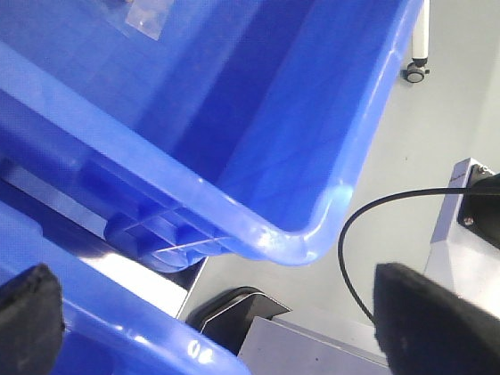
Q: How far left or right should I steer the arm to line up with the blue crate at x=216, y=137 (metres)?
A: 0.005 m right, approximately.
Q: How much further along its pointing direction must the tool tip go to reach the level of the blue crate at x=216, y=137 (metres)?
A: 0.280 m ahead.
